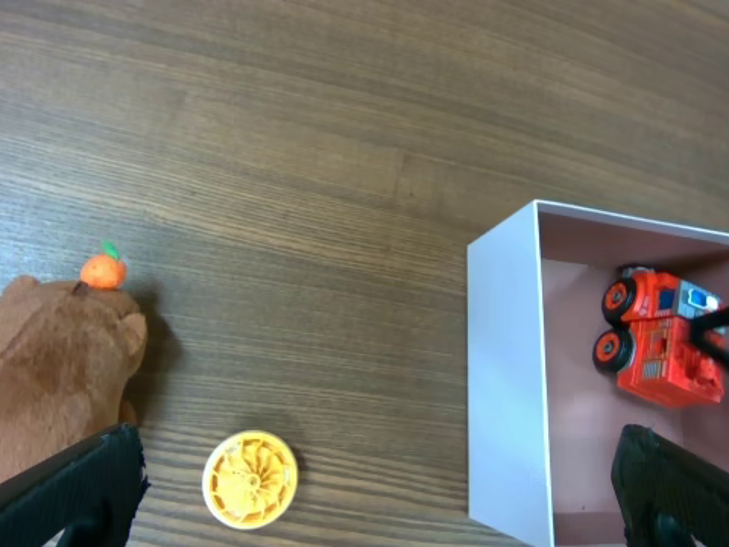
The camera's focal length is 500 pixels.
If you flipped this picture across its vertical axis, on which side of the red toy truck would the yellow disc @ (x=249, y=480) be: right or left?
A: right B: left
A: right
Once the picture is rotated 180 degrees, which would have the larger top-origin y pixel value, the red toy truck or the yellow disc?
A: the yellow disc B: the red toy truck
B: the red toy truck
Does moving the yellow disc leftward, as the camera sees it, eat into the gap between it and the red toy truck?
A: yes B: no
B: no
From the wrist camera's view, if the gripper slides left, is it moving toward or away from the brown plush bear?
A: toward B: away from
A: toward
